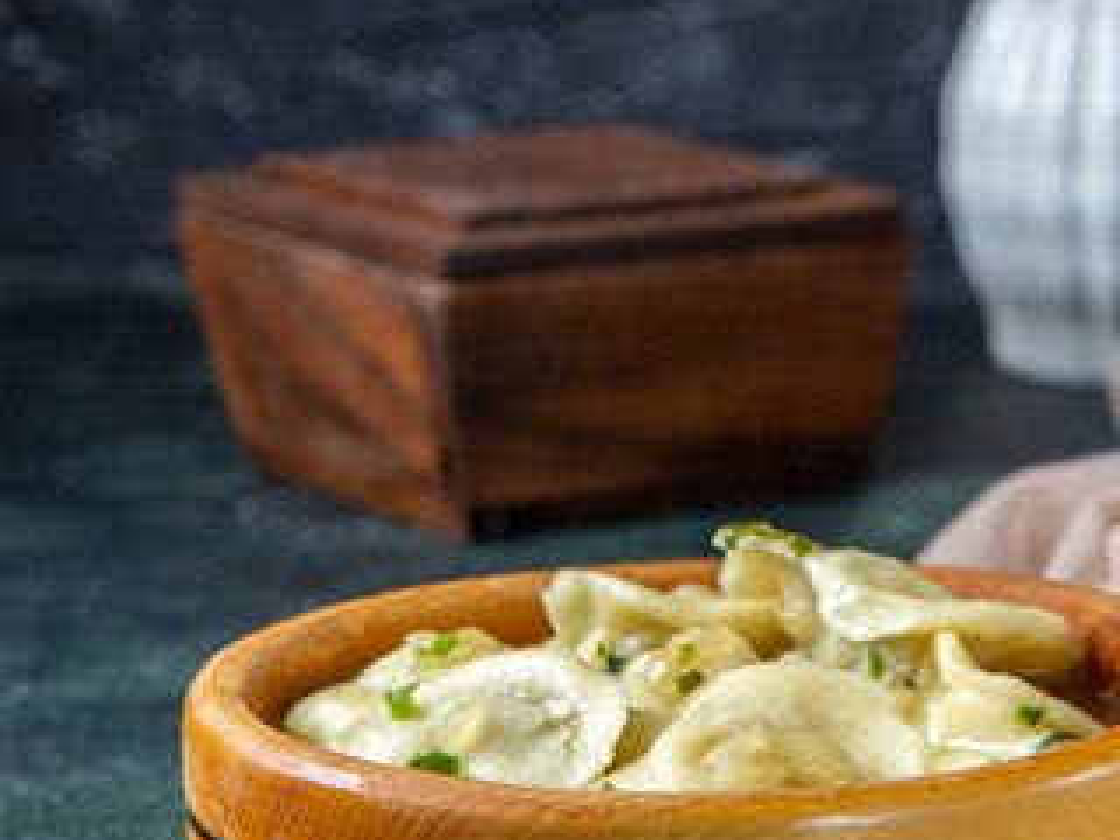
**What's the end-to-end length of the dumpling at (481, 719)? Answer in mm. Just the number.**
53

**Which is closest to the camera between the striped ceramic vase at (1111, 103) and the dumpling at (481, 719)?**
dumpling

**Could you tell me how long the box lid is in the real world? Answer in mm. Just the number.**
154

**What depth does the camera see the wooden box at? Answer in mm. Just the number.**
1058

